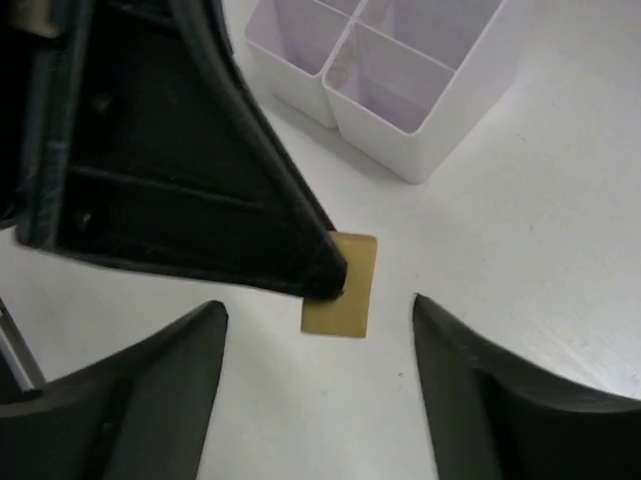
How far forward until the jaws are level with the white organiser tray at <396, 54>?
~9.6 inches

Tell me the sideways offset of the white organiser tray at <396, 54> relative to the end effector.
right: 2.0 inches

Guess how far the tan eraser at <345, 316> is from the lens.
~6.0 inches

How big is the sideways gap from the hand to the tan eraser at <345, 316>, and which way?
right: 0.3 inches

